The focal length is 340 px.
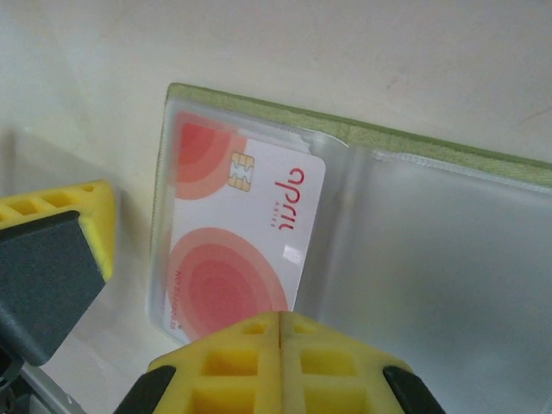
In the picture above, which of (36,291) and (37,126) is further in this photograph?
(37,126)

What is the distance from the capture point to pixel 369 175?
97 mm

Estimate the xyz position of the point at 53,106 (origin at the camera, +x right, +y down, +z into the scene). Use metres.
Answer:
(-0.113, -0.051, 0.171)

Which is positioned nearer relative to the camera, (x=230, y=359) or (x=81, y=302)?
(x=230, y=359)

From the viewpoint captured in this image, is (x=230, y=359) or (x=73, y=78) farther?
(x=73, y=78)

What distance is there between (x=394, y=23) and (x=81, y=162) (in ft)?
0.501

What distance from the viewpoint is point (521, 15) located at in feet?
0.251

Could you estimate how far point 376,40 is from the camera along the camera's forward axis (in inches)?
3.64

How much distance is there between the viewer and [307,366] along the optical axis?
73 millimetres

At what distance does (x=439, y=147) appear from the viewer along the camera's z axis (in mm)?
89

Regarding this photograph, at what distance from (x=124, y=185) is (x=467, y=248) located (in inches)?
5.44

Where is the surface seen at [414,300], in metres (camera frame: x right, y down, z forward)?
(0.041, 0.028, 0.100)

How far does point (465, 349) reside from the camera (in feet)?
0.312

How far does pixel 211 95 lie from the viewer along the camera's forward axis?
0.120 meters

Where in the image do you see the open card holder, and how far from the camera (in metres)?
(448,155), 0.088 metres

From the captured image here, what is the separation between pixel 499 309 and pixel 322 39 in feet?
0.294

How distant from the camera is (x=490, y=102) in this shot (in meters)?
0.082

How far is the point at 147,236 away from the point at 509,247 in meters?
0.136
